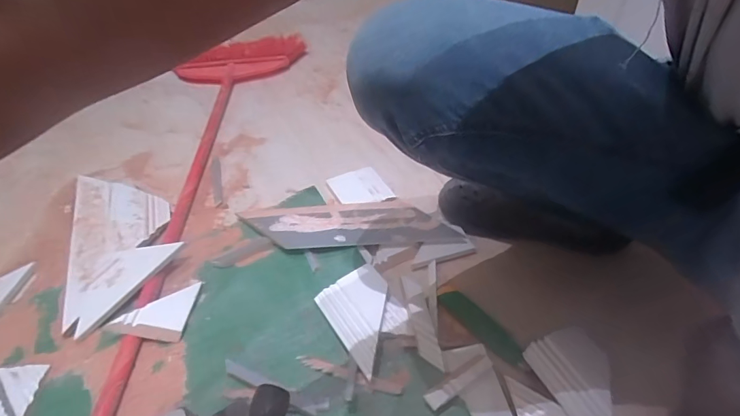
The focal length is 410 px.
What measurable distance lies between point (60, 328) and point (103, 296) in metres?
0.073

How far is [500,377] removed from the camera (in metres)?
0.510

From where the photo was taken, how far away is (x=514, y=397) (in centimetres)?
49.4

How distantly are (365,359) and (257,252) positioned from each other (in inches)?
10.50

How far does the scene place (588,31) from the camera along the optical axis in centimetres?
36.6

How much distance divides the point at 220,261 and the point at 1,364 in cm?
30.8

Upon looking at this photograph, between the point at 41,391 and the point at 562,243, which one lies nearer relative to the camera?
the point at 41,391

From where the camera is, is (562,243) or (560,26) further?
(562,243)

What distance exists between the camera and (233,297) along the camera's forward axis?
62.8cm

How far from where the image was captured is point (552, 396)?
48.7 centimetres

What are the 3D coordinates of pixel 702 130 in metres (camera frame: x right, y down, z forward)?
(0.279, -0.065, 0.345)

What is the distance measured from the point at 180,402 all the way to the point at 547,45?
57.0 cm

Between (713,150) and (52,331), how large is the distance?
2.695 feet

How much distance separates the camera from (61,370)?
0.553 meters

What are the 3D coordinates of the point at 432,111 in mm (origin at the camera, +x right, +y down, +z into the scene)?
(51, -78, 335)

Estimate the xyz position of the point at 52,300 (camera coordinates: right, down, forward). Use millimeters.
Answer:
(-488, 142, 632)

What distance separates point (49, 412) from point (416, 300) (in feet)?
1.593

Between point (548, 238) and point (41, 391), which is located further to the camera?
point (548, 238)

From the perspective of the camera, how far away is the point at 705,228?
375 millimetres

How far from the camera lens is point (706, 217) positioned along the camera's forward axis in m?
0.367

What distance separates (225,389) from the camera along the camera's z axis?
0.517 m
